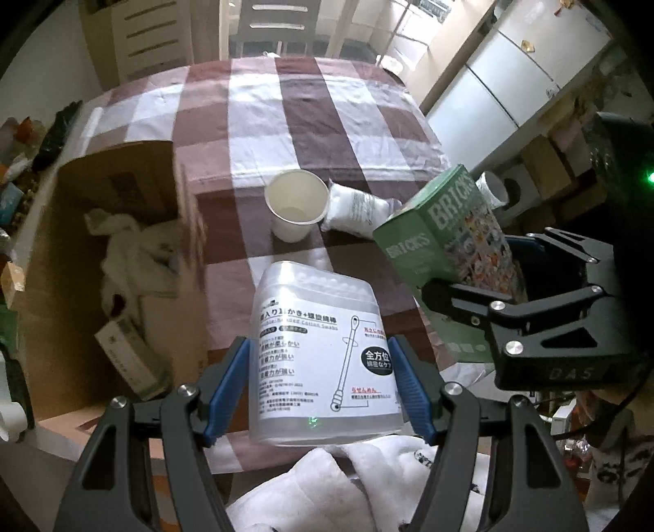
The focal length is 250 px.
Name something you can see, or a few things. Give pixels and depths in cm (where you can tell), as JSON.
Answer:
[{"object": "clear cotton swab box", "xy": [323, 352]}, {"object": "white cloth", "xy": [131, 250], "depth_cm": 21.8}, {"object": "open cardboard box", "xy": [119, 229], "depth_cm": 21.3}, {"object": "white packet", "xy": [360, 209], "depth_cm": 30.5}, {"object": "small carton", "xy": [127, 352], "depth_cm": 19.6}, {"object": "white paper cup", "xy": [296, 205], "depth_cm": 33.2}]

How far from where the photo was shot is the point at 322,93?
43.3 centimetres

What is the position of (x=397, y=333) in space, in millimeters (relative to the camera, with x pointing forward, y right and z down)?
(342, 109, 83)

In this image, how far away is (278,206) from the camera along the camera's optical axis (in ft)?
1.075

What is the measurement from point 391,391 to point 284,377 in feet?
0.153

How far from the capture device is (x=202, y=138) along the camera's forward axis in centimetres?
34.2

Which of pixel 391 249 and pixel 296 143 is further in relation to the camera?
pixel 296 143

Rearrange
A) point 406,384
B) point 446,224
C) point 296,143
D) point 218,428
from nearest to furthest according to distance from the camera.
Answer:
1. point 218,428
2. point 406,384
3. point 446,224
4. point 296,143

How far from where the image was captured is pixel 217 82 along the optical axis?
1.250ft

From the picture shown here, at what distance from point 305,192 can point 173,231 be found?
16.7 cm

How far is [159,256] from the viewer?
24.3cm

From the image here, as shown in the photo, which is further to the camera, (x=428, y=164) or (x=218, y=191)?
(x=428, y=164)

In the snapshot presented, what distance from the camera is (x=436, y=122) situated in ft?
4.361

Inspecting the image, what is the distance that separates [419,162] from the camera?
1.457 ft

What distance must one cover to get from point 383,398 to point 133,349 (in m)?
0.247

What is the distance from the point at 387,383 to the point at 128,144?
0.258 metres

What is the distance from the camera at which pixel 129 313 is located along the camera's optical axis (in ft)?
0.718

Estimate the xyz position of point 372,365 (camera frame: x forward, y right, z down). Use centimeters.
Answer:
(10.1, 2.2, 3.8)
